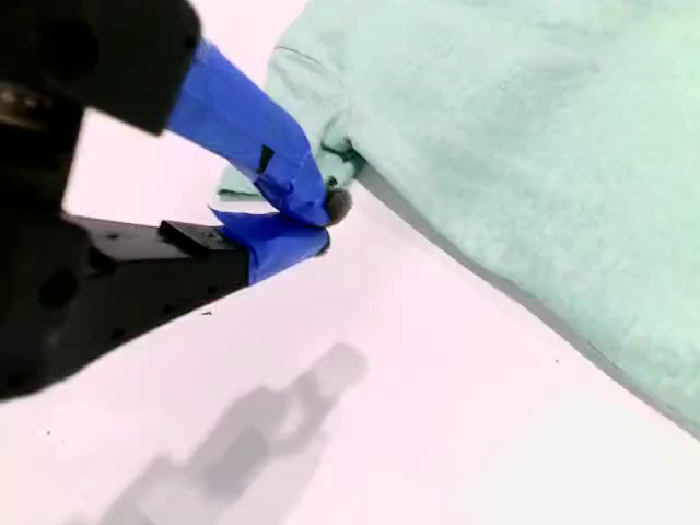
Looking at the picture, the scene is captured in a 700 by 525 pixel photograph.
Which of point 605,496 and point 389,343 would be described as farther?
point 389,343

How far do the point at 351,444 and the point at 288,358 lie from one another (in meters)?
0.04

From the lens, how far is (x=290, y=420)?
17.0 cm

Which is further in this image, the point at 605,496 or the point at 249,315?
the point at 249,315

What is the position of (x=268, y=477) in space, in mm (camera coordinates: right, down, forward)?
(-36, 83, 162)

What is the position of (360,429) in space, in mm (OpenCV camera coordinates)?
(-5, 65, 159)

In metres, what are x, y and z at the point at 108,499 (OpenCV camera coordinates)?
(-0.099, 0.101, 0.180)

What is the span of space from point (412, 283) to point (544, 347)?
0.05 meters

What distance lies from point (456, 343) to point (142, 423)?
13.3 centimetres

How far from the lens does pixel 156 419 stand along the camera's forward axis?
0.19 meters

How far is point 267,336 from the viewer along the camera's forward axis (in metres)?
0.20

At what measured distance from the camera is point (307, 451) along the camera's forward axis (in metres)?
0.16

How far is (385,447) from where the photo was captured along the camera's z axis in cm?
15.2

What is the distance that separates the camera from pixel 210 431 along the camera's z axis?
0.592ft

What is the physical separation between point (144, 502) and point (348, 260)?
0.12m

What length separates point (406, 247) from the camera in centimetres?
19.3

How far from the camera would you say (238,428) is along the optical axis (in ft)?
0.58

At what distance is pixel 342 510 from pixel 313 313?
0.08 meters

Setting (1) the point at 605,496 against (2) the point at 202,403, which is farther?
(2) the point at 202,403

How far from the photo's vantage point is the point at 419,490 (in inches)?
5.58
